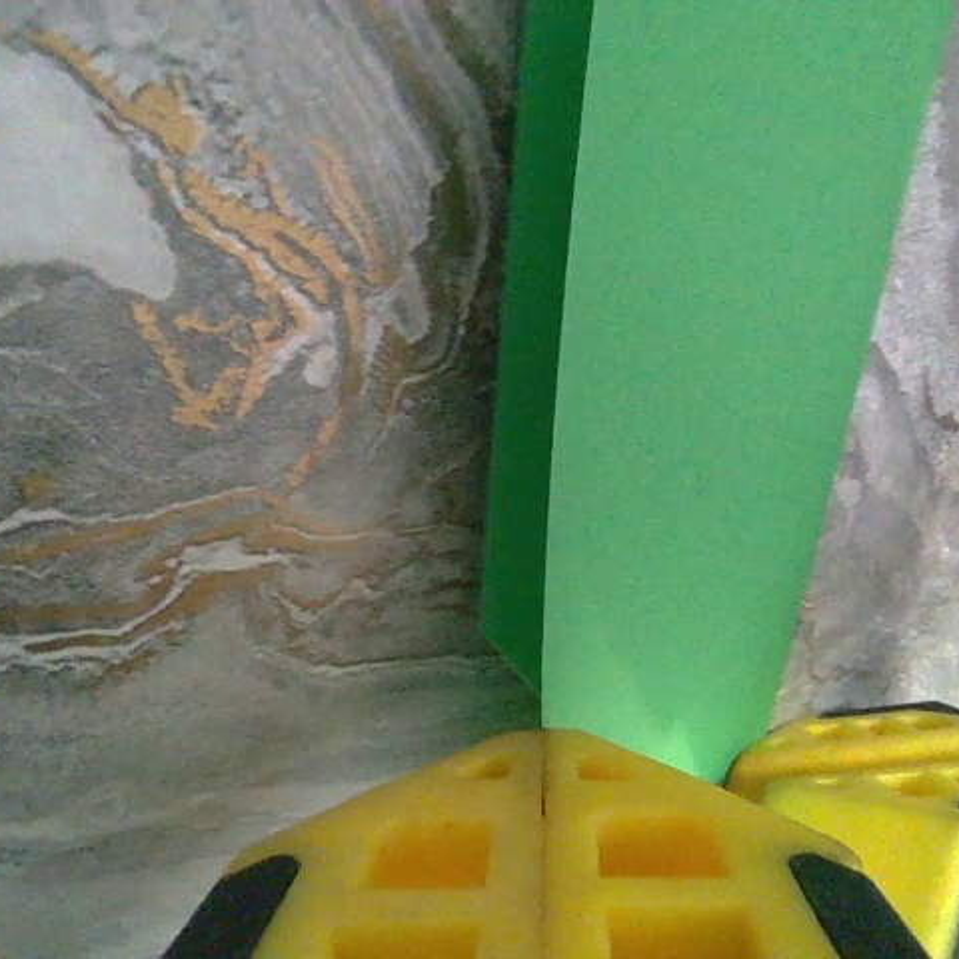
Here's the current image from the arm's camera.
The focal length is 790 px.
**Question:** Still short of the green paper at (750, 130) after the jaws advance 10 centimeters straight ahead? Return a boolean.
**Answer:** false

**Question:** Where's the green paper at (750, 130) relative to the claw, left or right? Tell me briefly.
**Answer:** The green paper at (750, 130) lies to the gripper's right.

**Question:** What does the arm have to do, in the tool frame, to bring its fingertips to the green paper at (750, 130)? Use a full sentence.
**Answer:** It's 2.7 centimeters to the right, 6.9 centimeters up and 4.0 centimeters forward in the gripper's frame.

